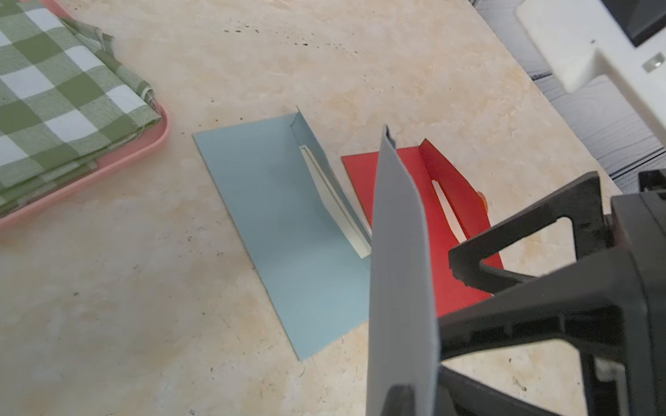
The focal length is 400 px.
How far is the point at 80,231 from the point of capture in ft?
1.083

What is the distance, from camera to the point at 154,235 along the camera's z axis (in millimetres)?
344

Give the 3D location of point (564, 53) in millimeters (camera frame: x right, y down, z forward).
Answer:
(61, -38, 93)

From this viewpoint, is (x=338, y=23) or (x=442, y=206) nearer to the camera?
(x=442, y=206)

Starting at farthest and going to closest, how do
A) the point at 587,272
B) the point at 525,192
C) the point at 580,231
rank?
the point at 525,192
the point at 580,231
the point at 587,272

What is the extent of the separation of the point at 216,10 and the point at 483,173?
0.378 m

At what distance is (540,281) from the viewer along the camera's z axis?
0.102 metres

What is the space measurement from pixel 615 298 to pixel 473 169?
17.24 inches

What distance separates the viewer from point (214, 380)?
1.012 ft

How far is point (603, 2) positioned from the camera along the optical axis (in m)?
0.086

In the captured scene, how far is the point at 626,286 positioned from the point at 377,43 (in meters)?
0.530

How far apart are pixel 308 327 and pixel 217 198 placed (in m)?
0.131

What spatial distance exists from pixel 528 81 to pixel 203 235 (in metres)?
0.585

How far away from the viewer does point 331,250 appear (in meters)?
0.378

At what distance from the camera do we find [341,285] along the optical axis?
0.366 m

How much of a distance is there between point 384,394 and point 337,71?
44.6 centimetres

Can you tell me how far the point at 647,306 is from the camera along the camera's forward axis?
7.4 centimetres

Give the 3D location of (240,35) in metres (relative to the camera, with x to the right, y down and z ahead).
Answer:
(-0.103, -0.189, 0.475)

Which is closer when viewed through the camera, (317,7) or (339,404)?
(339,404)

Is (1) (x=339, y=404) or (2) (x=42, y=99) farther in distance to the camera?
(2) (x=42, y=99)

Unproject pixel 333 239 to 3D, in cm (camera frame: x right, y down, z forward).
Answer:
(0.5, 2.8, 38.4)

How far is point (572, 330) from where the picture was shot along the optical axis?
88mm

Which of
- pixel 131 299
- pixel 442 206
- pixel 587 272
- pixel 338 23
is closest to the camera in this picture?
pixel 587 272
